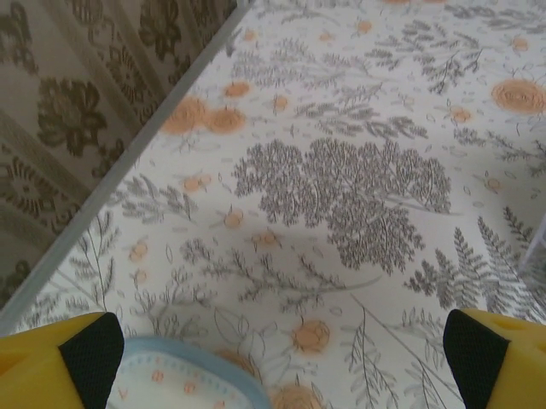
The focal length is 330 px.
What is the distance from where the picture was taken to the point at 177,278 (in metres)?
0.217

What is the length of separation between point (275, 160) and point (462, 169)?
13.6cm

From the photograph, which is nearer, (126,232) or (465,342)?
(465,342)

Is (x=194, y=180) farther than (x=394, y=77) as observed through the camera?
No

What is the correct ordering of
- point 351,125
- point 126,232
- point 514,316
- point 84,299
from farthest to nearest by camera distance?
point 351,125, point 126,232, point 84,299, point 514,316

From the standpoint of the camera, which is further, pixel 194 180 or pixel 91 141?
pixel 91 141

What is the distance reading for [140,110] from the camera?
353mm

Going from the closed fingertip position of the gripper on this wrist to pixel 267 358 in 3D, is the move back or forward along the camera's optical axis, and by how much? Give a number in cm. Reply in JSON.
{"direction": "forward", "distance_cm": 9.3}

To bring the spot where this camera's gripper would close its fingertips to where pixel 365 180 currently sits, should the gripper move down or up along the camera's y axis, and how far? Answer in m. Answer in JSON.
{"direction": "up", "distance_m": 0.052}

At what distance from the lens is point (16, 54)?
0.760ft

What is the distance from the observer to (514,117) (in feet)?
0.836

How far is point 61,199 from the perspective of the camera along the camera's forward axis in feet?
0.964

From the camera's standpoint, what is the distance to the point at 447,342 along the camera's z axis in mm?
92

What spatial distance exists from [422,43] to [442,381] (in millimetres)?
286

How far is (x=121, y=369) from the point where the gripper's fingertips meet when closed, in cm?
10.3

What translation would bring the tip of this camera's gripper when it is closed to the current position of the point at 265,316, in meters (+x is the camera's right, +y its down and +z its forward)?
(-0.008, 0.032, 0.105)

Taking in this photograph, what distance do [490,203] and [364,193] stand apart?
0.269ft

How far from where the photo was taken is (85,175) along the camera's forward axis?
0.311 meters

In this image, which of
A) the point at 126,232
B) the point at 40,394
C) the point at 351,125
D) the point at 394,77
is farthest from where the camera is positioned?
the point at 394,77

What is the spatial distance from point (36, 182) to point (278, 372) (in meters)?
0.243

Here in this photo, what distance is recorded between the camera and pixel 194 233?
0.763 feet

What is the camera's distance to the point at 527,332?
73 mm

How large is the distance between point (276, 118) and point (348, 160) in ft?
0.240

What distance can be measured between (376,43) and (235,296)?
0.886 ft

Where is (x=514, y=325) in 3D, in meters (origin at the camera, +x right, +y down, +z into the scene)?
(0.056, 0.028, 0.077)

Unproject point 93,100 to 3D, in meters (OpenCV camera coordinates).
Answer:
(-0.165, -0.095, 0.297)

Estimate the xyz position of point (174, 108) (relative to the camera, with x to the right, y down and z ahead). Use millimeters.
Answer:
(-96, -91, 313)
